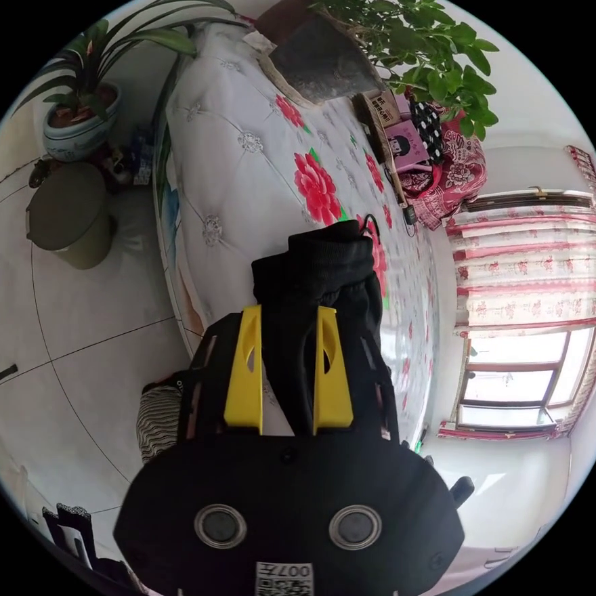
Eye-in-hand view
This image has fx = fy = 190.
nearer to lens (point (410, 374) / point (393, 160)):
Point (393, 160).
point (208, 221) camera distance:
20 centimetres.
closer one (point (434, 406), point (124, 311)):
Point (124, 311).
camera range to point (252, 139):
20 centimetres.
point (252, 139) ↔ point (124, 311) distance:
94 centimetres.
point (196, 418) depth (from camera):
6 centimetres.
